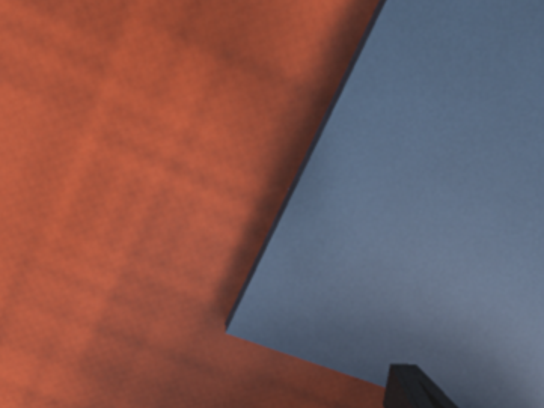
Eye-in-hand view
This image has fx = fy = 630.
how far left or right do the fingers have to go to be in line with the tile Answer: right: 5.5 cm
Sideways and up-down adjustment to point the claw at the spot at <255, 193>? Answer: right: 1.3 cm and up: 2.5 cm
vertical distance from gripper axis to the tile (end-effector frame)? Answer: up: 2.9 cm
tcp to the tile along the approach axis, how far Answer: roughly 1.9 cm
